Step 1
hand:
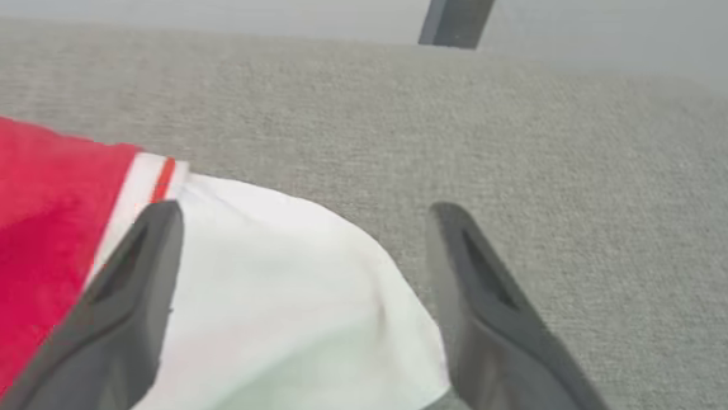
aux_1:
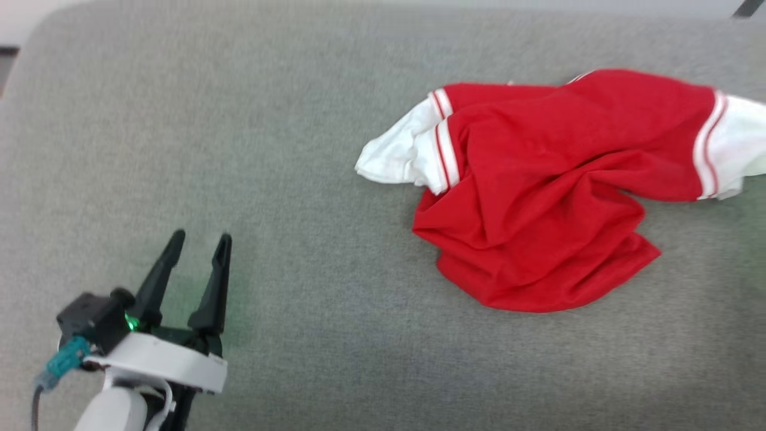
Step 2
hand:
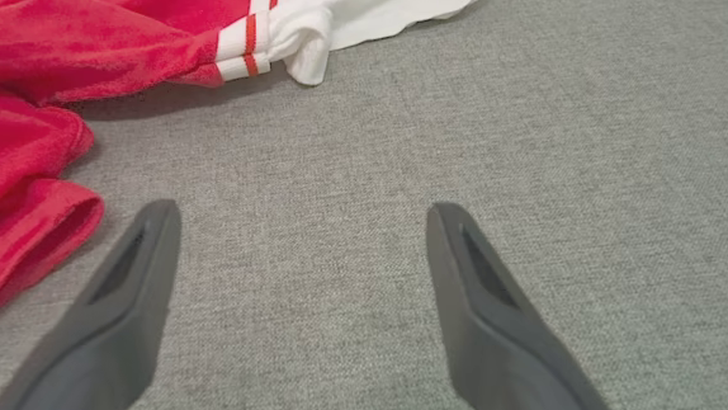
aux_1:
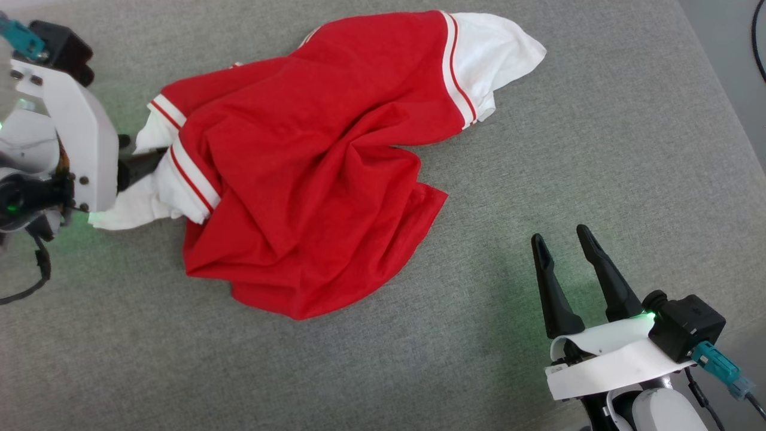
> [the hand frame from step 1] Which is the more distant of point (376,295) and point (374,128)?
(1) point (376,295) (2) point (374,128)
(2)
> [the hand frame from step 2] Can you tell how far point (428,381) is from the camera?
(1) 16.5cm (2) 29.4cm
(1)
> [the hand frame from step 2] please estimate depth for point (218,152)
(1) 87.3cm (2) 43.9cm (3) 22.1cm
(3)
